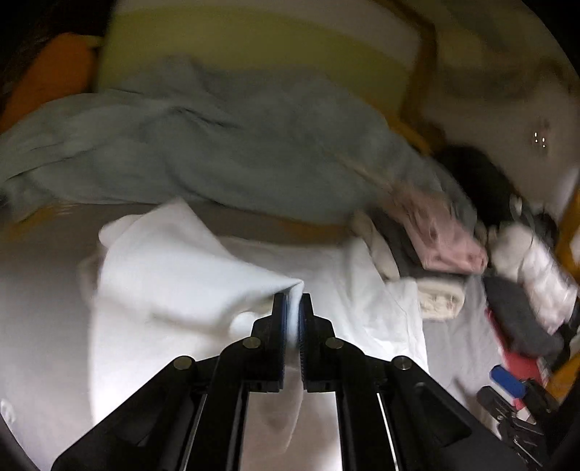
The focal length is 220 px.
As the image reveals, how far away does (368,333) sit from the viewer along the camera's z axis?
232mm

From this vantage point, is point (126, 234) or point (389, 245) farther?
point (389, 245)

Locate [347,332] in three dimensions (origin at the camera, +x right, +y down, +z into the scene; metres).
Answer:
(0.065, 0.099, 0.228)

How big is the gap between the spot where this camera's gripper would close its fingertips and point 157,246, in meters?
0.117

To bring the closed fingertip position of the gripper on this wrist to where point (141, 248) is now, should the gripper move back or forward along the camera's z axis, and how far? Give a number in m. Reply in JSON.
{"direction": "forward", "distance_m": 0.024}

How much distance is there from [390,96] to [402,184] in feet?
2.407

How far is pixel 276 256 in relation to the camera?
29.5 centimetres

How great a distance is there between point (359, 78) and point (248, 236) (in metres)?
0.939

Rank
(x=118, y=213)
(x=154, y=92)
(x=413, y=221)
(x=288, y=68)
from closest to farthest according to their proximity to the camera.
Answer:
(x=413, y=221) → (x=118, y=213) → (x=154, y=92) → (x=288, y=68)

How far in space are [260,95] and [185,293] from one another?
2.249 feet

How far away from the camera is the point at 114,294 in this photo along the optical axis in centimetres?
13.8

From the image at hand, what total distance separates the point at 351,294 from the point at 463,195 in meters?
0.594

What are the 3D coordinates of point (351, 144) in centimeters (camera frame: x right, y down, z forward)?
(17.3, -27.1, 55.8)

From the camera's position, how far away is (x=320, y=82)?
25.24 inches

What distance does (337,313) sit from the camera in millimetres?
245

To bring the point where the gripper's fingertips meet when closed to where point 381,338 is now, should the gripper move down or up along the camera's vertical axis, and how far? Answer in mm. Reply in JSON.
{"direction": "down", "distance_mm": 77}

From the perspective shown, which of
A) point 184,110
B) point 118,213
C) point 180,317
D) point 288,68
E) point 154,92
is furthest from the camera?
point 288,68

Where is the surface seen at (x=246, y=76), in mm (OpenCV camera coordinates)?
(-159, -624, 654)

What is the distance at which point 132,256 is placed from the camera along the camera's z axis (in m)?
0.148

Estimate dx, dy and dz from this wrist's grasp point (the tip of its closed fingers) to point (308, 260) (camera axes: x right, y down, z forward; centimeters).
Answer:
(2.6, -1.1, 16.5)

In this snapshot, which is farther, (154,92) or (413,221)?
(154,92)

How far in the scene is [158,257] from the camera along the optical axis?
15.8 cm

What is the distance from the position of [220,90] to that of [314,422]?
850mm

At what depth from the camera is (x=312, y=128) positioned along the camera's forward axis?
1.870 ft

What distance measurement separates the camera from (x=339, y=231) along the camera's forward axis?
1.469 ft

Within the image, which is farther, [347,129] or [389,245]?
[347,129]

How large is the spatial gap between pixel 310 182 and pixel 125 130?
1.468 ft
